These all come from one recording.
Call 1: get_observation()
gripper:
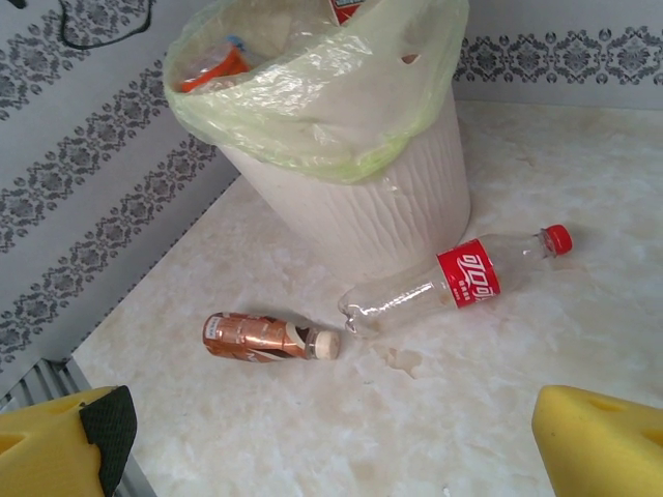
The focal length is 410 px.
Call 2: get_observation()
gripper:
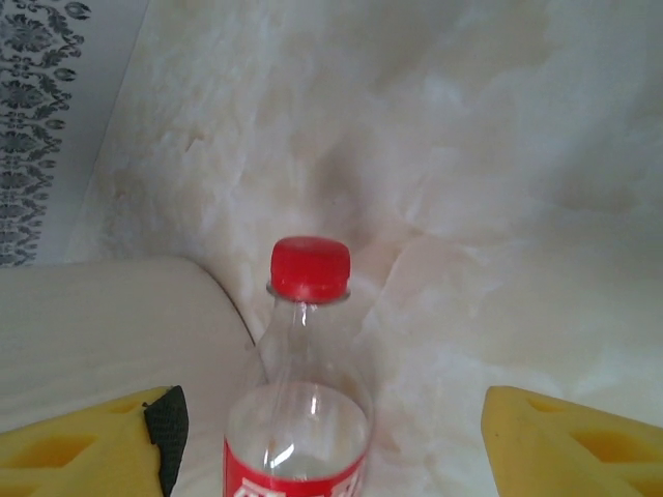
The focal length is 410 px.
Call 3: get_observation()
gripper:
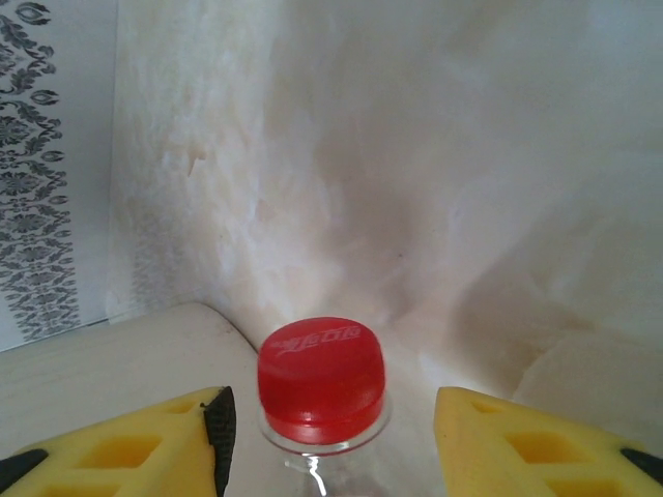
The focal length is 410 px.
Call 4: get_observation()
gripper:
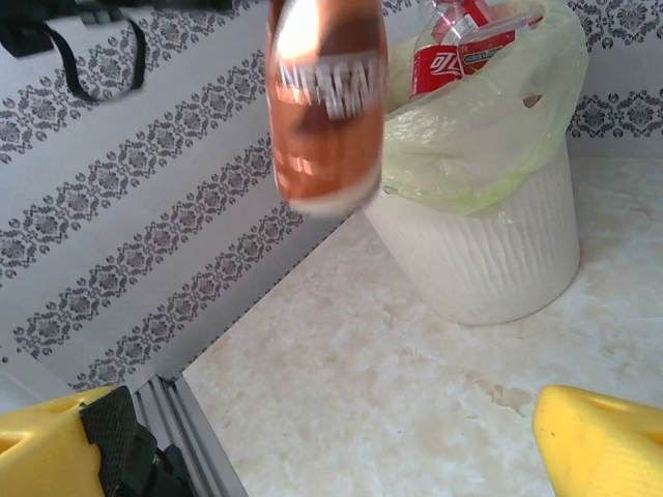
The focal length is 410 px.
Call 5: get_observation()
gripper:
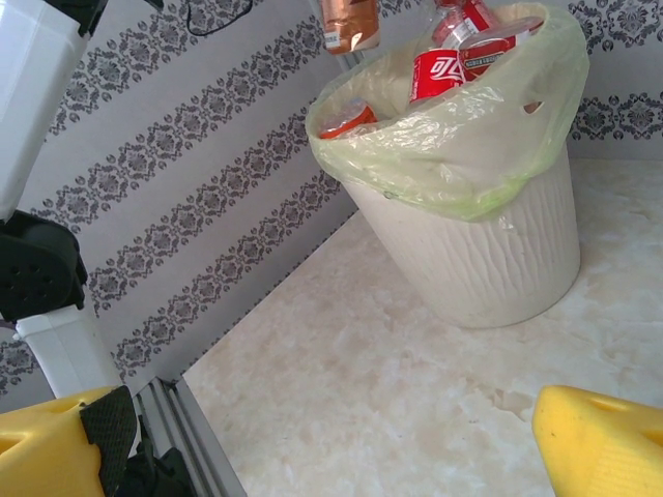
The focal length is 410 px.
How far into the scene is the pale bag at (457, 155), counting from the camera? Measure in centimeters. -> 33.1 cm.
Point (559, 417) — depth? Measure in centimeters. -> 8.4 cm.
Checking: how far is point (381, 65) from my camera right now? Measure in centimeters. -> 53.0 cm.
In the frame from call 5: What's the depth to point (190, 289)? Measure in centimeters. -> 80.6 cm.
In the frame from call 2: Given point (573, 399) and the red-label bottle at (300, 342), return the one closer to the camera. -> Point (573, 399).
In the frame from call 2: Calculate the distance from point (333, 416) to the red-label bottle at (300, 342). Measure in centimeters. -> 3.3 cm.
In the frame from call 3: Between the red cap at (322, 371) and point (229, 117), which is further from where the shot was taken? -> Point (229, 117).
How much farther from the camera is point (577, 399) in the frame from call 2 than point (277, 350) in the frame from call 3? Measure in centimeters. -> 3.3 cm.
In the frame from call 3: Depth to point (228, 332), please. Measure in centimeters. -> 21.1 cm.
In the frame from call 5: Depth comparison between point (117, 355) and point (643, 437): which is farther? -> Point (117, 355).
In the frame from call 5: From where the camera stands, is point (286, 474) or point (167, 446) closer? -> Point (286, 474).
